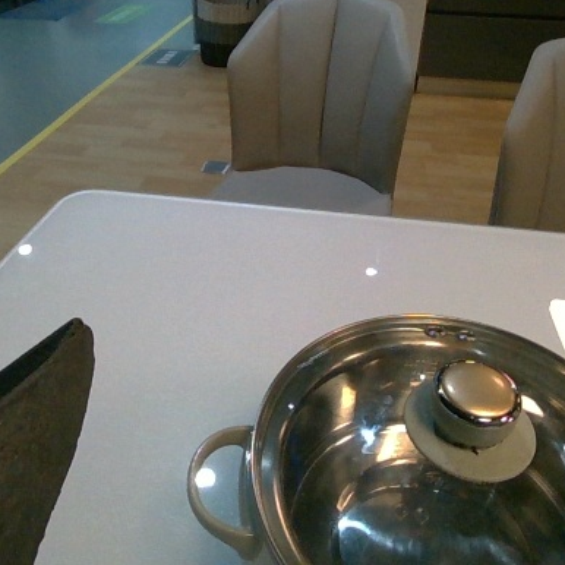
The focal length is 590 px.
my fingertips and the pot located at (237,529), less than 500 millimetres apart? Yes.
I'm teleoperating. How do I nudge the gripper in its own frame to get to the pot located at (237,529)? Left by 31 millimetres, down by 241 millimetres and forward by 118 millimetres.
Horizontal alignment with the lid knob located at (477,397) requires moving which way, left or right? Right.
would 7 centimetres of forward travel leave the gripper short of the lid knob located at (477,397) Yes.
